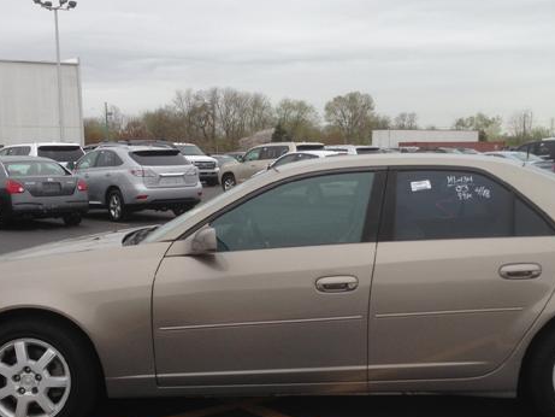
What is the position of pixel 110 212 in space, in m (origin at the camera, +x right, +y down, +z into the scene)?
(-3.84, 0.11, 18.51)

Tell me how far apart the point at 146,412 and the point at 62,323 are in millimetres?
866

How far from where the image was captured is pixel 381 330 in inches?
166

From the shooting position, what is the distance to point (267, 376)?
429 centimetres

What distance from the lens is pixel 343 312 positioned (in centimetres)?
420

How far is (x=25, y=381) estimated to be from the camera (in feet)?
14.5

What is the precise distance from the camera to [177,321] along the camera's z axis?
428 centimetres

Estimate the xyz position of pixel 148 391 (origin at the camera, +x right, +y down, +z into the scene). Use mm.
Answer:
(-713, 1012, 4382)

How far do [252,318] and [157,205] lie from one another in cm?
1382

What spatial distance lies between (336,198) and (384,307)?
690mm

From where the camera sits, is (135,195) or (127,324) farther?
(135,195)

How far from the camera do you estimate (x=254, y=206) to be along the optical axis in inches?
175

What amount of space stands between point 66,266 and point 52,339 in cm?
40

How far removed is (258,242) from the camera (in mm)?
4380

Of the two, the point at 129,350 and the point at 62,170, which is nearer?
the point at 129,350

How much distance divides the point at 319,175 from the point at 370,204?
0.34 m

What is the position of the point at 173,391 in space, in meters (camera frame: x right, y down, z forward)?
(-0.57, 1.01, 4.38)

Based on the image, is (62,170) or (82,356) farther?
(62,170)

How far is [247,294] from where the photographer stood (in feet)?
13.9

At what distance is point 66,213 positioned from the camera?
54.7 ft

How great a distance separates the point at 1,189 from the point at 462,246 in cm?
1393
